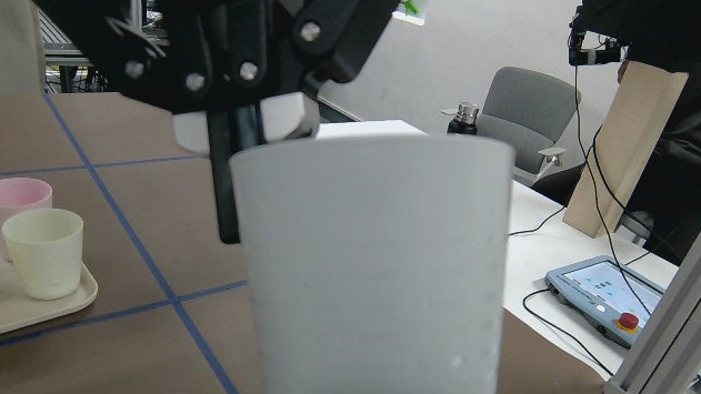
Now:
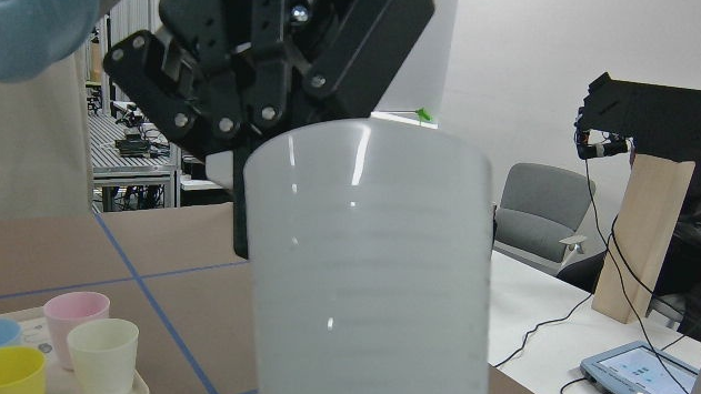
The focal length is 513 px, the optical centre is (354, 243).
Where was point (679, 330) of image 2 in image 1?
[645, 246]
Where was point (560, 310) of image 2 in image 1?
[531, 221]
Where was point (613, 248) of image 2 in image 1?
[592, 161]
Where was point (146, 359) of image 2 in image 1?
[95, 252]
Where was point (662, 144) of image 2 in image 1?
[658, 52]
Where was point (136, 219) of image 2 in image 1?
[89, 103]
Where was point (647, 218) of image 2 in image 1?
[630, 131]
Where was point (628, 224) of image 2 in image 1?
[610, 137]
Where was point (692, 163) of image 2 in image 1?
[685, 75]
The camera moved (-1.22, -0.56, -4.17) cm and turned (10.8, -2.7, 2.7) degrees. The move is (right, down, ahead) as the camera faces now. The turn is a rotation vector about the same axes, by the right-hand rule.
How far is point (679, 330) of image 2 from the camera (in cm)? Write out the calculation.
In image 1: (645, 246)
Lens distortion: small
Corrected for the turn = (645, 246) rotated by (-10.8, 2.7, -2.7) degrees = (685, 330)
Disparity in x = 685 - 679 = 6 px, too small to triangulate
Depth ~ 135.8 cm
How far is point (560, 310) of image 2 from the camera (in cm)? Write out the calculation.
In image 1: (531, 221)
Lens distortion: small
Corrected for the turn = (531, 221) rotated by (-10.8, 2.7, -2.7) degrees = (561, 310)
Disparity in x = 561 - 560 = 1 px, too small to triangulate
Depth ~ 126.5 cm
